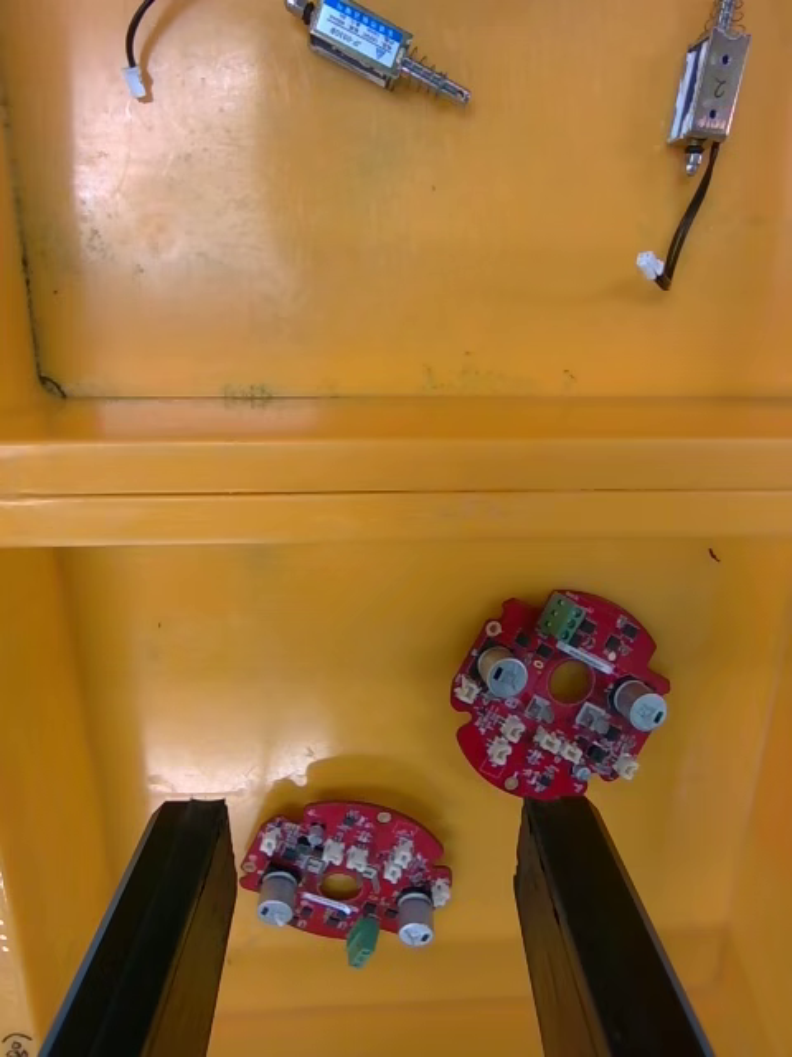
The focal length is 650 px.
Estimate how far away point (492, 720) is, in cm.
26.7
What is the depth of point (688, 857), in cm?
31.1
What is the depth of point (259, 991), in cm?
32.0
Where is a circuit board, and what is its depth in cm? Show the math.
Pixel: (527, 735)
Edges: (518, 794), (594, 597)
Span in the image = √((594 - 518)² + (794 - 597)²) = 211 px
Real span ≈ 9.1 cm
Depth = focal length × real span / span in the image = 650 × 9.1 / 211 = 28.0 cm
